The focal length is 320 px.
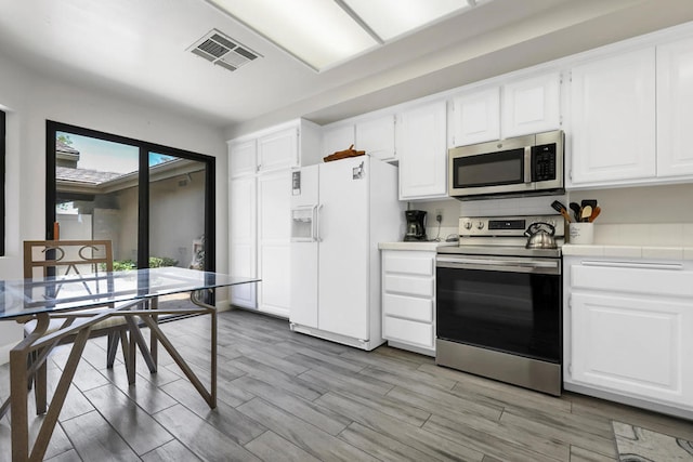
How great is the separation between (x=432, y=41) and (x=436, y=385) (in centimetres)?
242

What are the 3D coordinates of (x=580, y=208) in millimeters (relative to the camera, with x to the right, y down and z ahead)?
(1694, -164, 2281)

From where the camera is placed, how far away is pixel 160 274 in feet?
7.25

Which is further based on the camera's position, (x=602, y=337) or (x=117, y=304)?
(x=117, y=304)

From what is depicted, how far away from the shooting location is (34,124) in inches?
108

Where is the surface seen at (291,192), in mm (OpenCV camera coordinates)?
(-566, -403, 3266)

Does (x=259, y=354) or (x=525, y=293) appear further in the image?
(x=259, y=354)

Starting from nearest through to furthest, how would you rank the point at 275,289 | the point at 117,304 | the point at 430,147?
the point at 117,304 → the point at 430,147 → the point at 275,289

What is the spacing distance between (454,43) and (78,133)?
350 cm

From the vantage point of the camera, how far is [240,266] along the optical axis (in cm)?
411

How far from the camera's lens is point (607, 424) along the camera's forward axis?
170 centimetres

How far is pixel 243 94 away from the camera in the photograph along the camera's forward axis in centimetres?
324

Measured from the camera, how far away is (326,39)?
2.33 meters

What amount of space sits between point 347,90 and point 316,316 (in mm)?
2158

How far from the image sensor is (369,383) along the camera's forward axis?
215 cm

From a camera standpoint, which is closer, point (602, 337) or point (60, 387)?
point (60, 387)

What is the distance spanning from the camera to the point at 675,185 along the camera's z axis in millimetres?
2127

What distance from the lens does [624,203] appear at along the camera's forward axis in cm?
229

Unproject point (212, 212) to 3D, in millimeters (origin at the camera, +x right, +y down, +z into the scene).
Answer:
(-1782, -245, 4207)

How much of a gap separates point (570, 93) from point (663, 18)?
54 cm

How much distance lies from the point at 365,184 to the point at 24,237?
292 centimetres

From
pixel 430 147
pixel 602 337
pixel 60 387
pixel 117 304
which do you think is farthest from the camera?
pixel 430 147

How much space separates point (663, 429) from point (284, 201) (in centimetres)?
339
